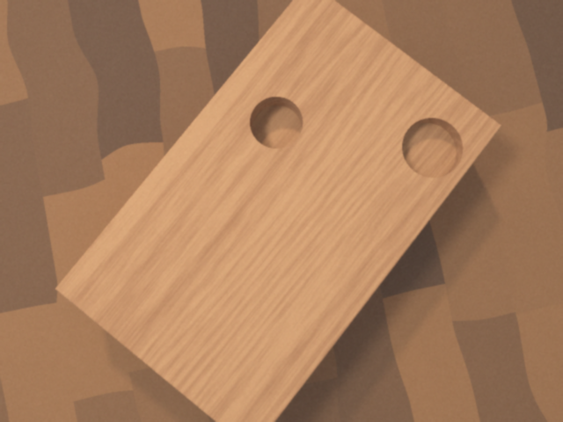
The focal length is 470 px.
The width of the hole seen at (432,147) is 3.1 centimetres.
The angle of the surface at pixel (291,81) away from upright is 90 deg.
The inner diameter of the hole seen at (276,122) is 2.7 centimetres.
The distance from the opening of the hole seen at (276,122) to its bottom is 1.4 centimetres.
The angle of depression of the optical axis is 85 deg.
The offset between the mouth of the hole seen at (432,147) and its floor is 0.9 centimetres.
